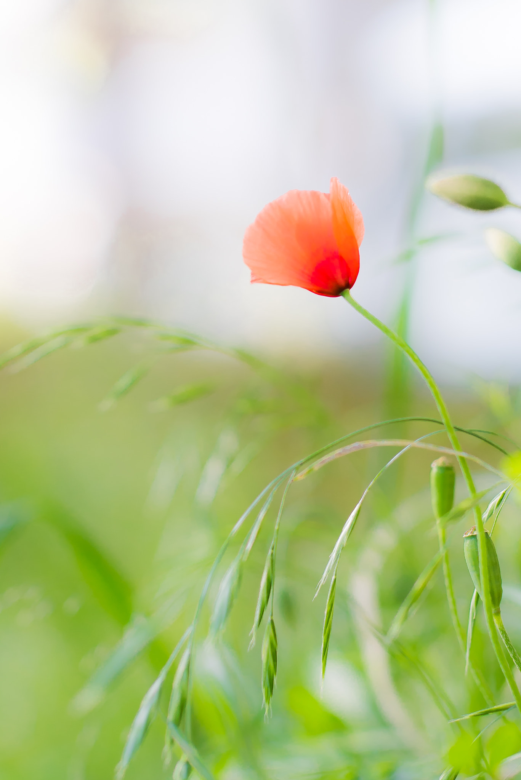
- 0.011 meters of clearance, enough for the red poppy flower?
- No
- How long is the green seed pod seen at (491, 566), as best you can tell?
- I make the green seed pod seen at (491, 566) about 0.019 meters.
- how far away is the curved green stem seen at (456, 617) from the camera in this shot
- It's 0.160 meters away.
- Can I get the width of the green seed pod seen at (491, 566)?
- About 0.007 meters.
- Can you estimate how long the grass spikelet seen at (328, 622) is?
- About 0.023 meters.
